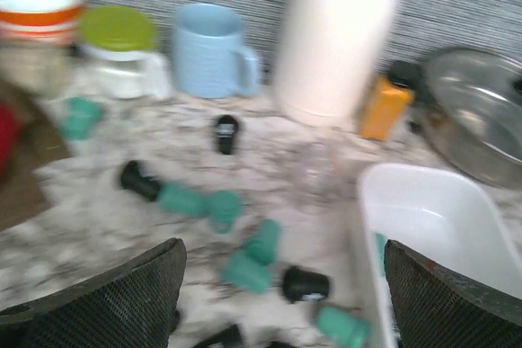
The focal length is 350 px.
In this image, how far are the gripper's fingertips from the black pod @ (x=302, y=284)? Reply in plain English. The straight-line distance between the gripper tips and the black pod @ (x=302, y=284) is 18.1 cm.
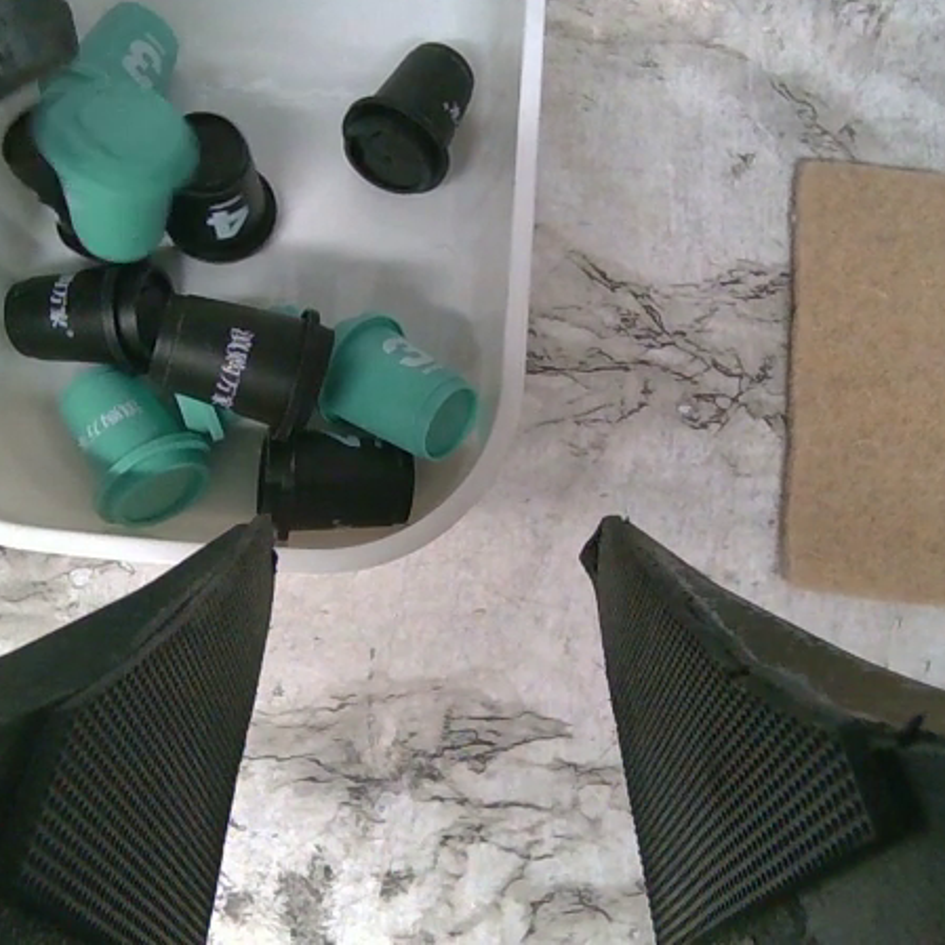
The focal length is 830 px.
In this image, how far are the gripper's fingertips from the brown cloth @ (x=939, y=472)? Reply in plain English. The straight-line distance between the gripper tips and the brown cloth is 20.3 cm.
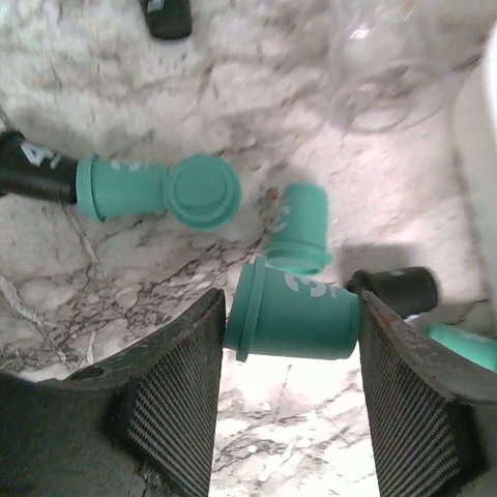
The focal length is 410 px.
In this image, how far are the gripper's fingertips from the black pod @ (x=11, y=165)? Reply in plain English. The straight-line distance between the gripper tips and the black pod @ (x=11, y=165) is 15.5 cm.
